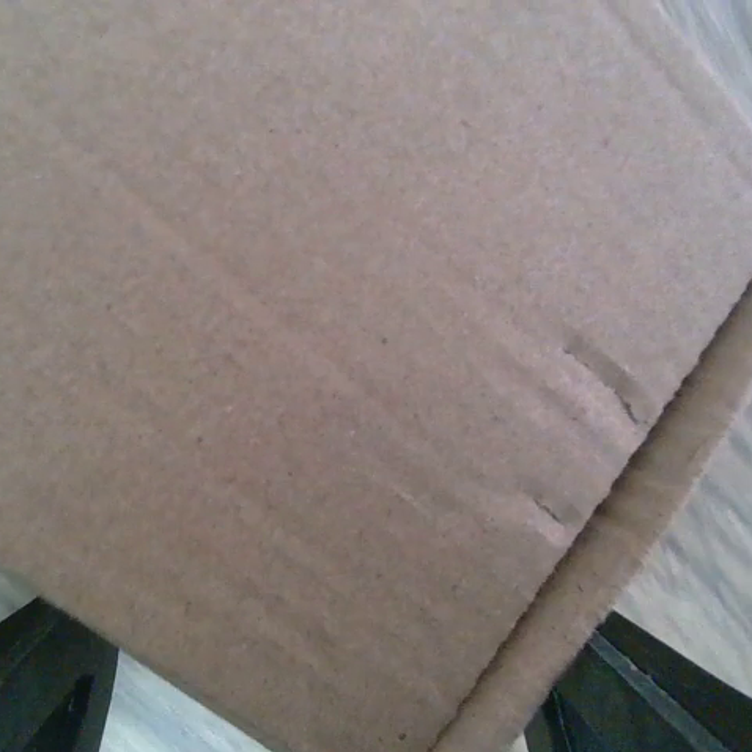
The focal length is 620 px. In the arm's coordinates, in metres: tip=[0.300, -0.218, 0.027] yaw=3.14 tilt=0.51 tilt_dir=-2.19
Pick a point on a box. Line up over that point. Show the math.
Box: at (280, 326)
Spot straight below the gripper: (310, 607)
Offset right in the picture ≈ -0.012 m
Offset up in the picture ≈ 0.041 m
Picture right, in the arm's axes = (cos(yaw), sin(yaw)) = (cos(3.14), sin(3.14)) = (-1.000, 0.002)
Picture up, in the arm's axes = (-sin(yaw), cos(yaw)) = (-0.002, -1.000)
Move = offset right · picture right + offset up · picture up = -0.012 · (-1.000, 0.002) + 0.041 · (-0.002, -1.000) = (0.012, -0.041) m
Target = tip + move = (0.300, -0.218) + (0.012, -0.041) = (0.312, -0.259) m
Distance to move = √(0.012² + (-0.041)²) = 0.043 m
Lined up to begin with (within 0.02 m)? 0.043 ≥ 0.02, so no
